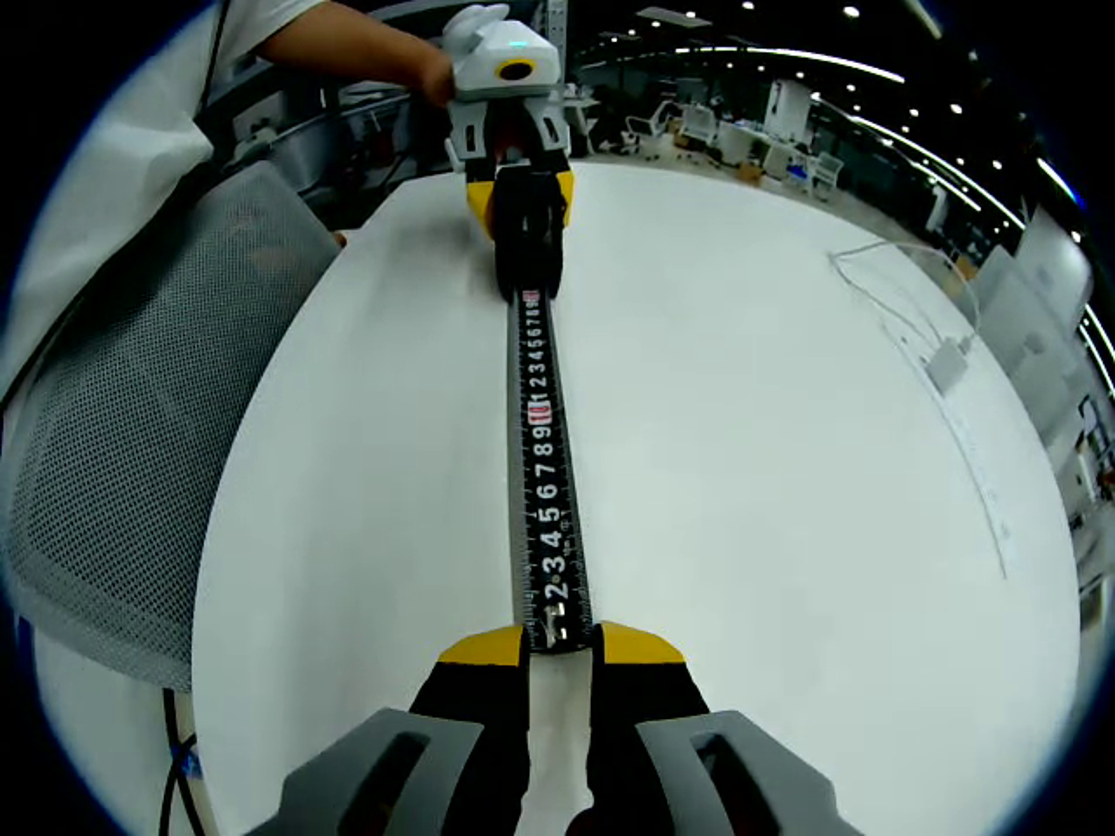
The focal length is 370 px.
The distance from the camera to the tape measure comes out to twelve centimetres.
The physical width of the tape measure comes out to three centimetres.
